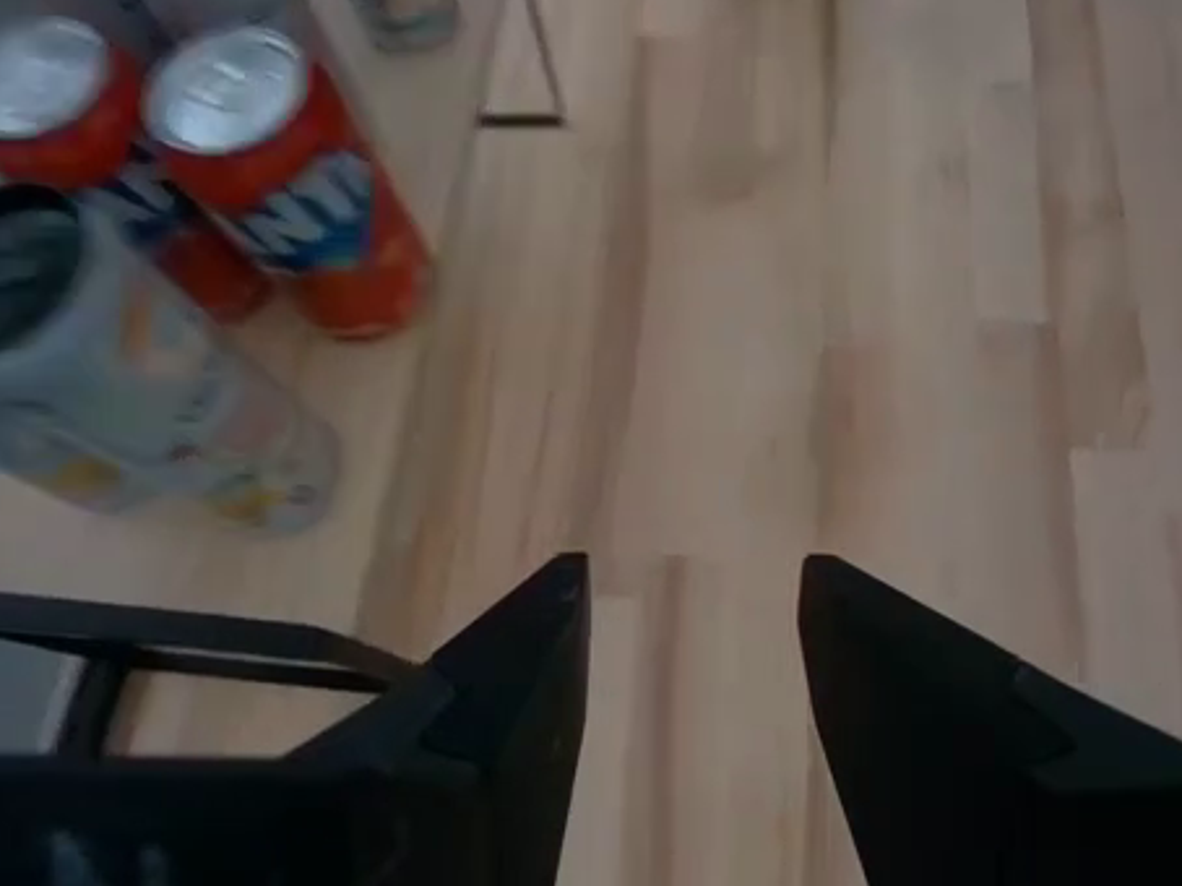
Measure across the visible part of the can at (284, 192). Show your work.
Physical size: about 6.0 cm
Opposite edges: (237, 239), (356, 123)
Apparent size = sqrt((356 - 237)^2 + (239 - 123)^2) = 166 px
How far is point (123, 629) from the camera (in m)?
0.30
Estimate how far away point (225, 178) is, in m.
0.28
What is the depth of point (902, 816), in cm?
7.7
